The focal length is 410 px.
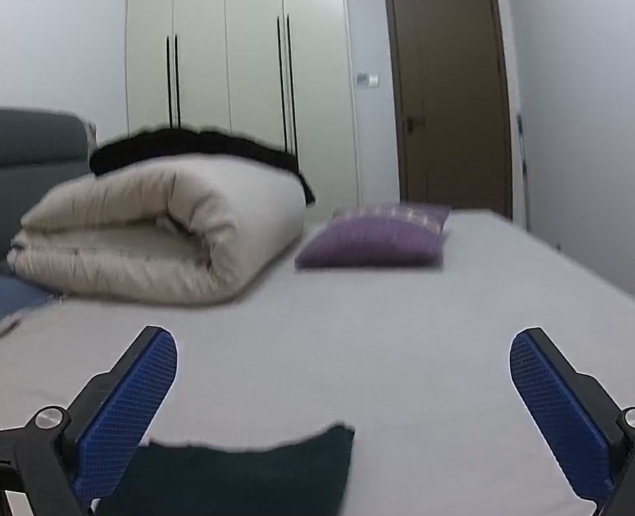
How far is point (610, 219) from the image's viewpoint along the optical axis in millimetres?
1647

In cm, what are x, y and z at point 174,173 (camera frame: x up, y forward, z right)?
(20.7, 97.8, -36.5)

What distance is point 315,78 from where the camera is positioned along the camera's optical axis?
2.460 meters

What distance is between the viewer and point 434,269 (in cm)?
108.5

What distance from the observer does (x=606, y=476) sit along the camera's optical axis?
5.9cm

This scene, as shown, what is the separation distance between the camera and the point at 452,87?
2.752 metres

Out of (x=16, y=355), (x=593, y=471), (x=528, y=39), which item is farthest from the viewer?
(x=528, y=39)

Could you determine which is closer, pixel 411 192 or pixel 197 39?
pixel 197 39

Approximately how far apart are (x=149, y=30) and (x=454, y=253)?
8.660 ft

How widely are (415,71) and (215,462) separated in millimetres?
2970

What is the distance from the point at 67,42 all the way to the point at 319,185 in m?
1.888

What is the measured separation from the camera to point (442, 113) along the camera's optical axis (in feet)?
9.246

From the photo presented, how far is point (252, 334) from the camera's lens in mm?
837

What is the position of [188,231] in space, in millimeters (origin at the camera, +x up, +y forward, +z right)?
(66, 1073, -351)

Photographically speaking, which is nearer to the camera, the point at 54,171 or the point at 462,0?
the point at 54,171

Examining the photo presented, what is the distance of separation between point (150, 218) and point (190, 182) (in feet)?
0.694

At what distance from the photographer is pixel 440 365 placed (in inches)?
24.81

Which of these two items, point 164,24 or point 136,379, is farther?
point 164,24

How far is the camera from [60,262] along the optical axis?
42.53 inches

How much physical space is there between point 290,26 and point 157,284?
207.9cm

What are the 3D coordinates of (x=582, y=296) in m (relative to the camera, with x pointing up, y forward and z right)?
(-0.095, 0.742, 0.561)

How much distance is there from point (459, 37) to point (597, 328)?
9.031 ft

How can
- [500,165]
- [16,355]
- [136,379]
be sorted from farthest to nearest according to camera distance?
[500,165] → [16,355] → [136,379]
